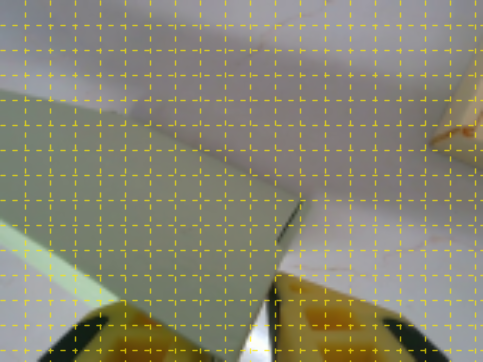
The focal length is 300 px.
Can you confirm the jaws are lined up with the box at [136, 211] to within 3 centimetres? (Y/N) N
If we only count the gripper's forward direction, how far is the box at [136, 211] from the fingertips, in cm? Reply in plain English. Something like 1.8 centimetres.
